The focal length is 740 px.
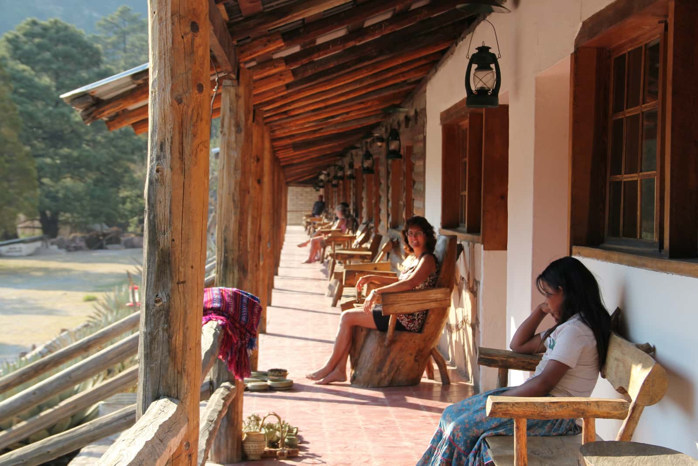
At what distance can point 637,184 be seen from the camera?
3.04 meters

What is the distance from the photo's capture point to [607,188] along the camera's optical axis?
332cm

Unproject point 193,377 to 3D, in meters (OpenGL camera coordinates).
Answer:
(-0.54, -0.50, -2.57)

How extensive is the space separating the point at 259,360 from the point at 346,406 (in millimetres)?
1574

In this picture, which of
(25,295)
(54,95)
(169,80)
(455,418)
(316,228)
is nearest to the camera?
(169,80)

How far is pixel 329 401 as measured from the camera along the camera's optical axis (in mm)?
5129

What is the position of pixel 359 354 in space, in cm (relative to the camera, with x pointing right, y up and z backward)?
(8, -93, -561)

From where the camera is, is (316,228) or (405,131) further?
(316,228)

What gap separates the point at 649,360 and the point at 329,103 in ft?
19.1

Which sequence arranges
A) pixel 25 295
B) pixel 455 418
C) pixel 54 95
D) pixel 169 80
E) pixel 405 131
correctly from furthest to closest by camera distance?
pixel 54 95
pixel 25 295
pixel 405 131
pixel 455 418
pixel 169 80

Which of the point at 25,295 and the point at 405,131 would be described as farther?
the point at 25,295

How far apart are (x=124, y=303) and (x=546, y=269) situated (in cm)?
904

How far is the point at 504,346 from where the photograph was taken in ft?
16.8

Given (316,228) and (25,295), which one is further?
(25,295)

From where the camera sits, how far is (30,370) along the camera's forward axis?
19.4 feet

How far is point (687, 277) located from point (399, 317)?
3225 mm

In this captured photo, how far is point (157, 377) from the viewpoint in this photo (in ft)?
8.10

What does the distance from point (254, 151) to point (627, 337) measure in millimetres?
4270

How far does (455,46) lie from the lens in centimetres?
611

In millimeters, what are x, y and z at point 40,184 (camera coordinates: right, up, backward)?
(-16324, 2542, -39031)

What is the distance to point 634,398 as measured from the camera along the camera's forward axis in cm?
233

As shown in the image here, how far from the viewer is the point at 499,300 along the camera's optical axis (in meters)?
5.21

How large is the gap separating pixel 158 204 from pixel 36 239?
4178 centimetres
